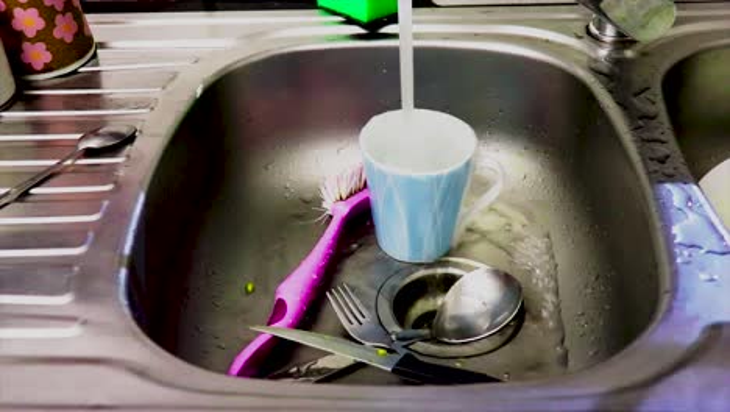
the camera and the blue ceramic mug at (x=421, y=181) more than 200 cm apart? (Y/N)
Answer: N
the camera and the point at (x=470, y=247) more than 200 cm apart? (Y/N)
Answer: N
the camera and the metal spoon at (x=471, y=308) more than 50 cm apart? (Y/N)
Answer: Y
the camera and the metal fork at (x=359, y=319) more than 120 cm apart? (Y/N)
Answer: N
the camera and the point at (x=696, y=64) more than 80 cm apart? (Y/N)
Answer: Y
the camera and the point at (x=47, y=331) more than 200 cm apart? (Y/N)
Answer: N
